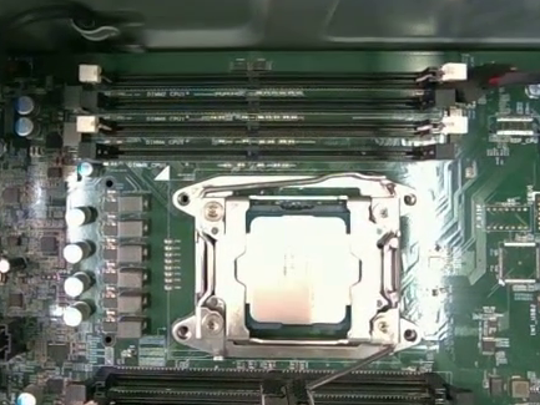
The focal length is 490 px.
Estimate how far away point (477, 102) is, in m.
0.205
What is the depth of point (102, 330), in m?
0.209
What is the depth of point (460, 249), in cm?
20.4
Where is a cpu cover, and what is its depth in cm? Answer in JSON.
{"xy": [213, 272], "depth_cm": 20.3}
